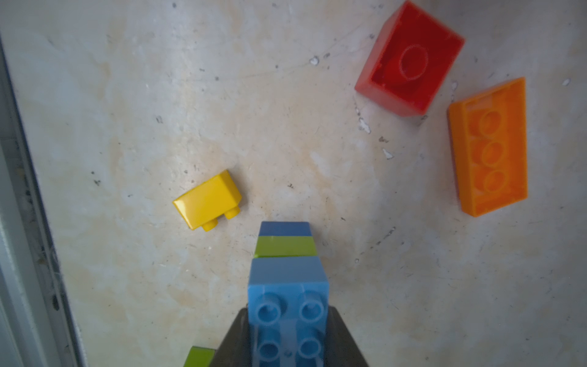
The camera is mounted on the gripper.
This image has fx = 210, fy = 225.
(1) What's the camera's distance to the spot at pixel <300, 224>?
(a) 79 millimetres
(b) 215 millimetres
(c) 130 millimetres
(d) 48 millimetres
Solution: (c)
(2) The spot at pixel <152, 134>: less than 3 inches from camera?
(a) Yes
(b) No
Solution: (b)
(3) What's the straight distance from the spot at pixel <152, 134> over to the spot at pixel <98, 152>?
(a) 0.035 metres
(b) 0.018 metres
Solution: (a)
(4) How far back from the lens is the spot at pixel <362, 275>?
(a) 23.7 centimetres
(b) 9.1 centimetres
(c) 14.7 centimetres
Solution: (c)
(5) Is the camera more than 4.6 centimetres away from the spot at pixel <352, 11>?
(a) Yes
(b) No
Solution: (a)
